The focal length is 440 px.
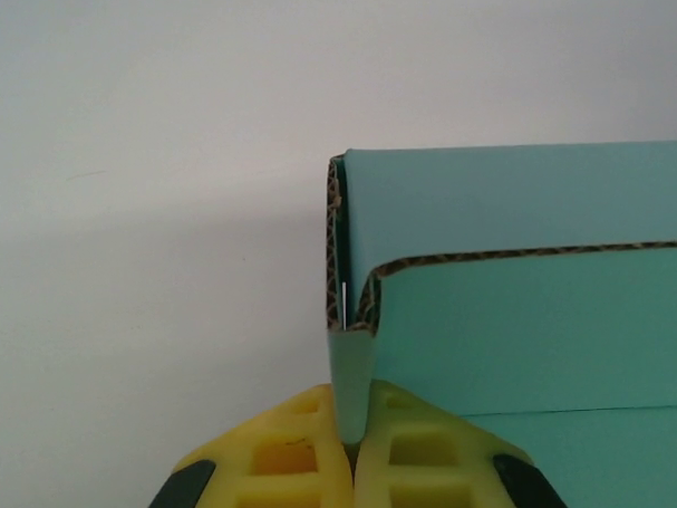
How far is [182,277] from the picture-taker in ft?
0.63

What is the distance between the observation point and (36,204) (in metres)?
0.21

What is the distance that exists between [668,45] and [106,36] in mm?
378

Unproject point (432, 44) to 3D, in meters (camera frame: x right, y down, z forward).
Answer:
(0.062, -0.139, 0.288)

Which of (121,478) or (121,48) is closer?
(121,478)

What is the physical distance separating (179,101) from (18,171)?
91mm

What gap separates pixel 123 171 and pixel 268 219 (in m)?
0.08

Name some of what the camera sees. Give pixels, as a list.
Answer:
- folded card (532,271)

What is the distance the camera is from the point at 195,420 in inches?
6.28

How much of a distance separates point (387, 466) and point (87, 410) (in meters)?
0.14

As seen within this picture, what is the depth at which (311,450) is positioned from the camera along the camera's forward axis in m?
0.07

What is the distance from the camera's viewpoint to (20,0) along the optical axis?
31.2cm

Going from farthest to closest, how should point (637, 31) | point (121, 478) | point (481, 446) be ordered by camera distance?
point (637, 31) > point (121, 478) > point (481, 446)

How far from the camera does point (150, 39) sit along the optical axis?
288 millimetres

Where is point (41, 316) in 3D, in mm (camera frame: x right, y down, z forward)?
(-123, 26, 180)

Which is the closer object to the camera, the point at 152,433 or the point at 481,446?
the point at 481,446

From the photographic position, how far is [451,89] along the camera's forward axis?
0.26 metres

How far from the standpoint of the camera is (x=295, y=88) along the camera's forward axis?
0.857 ft
